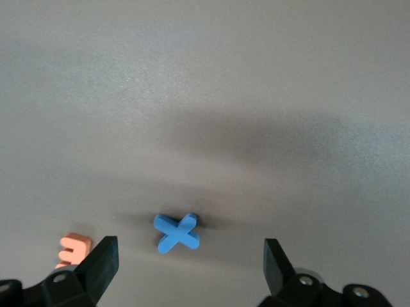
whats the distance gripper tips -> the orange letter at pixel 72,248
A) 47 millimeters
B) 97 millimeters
B
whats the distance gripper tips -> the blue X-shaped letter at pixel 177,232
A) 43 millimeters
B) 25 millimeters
B
